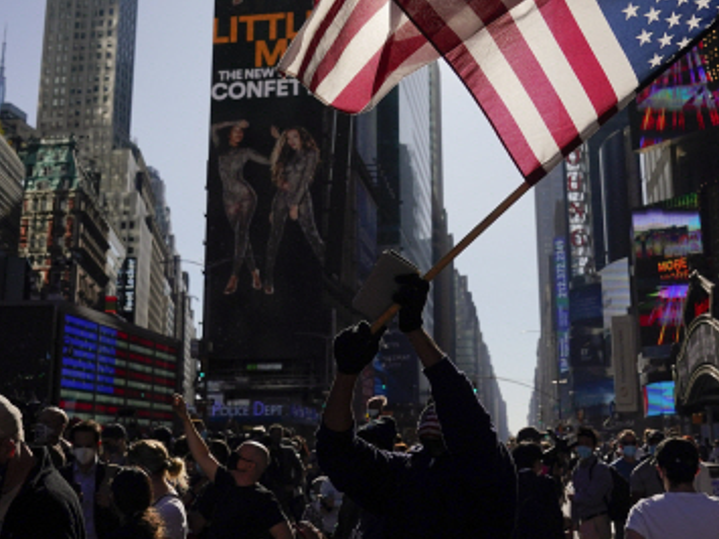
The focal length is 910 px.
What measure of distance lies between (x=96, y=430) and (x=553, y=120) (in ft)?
19.3

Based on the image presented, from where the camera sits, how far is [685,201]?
69940mm

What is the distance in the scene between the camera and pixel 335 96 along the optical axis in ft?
21.0

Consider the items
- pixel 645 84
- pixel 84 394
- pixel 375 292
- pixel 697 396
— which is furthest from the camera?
pixel 84 394

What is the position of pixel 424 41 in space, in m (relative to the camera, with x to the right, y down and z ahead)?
(0.45, -1.60, 6.37)

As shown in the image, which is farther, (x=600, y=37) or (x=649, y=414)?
(x=649, y=414)

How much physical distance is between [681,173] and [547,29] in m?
74.5

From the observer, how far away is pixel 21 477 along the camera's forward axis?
414 cm

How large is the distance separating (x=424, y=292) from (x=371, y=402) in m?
7.34

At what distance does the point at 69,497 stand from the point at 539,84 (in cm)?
359

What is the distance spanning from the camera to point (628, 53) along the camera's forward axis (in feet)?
18.6

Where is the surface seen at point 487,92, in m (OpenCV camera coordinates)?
(0.78, -1.09, 5.58)

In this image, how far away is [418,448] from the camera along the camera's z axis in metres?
4.26

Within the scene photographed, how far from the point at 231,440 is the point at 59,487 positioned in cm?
1416

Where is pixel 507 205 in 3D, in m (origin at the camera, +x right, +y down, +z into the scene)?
(0.76, -0.33, 4.68)

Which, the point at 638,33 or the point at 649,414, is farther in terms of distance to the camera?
the point at 649,414

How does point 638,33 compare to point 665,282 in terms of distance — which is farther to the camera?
point 665,282

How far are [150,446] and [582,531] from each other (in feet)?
18.3

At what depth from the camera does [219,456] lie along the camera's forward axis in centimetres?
1199

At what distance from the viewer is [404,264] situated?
142 inches

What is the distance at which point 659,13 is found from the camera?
571cm

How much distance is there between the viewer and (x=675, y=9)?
569cm

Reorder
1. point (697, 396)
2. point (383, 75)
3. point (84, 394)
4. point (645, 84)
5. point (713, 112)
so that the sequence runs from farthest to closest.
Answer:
point (84, 394)
point (713, 112)
point (697, 396)
point (383, 75)
point (645, 84)
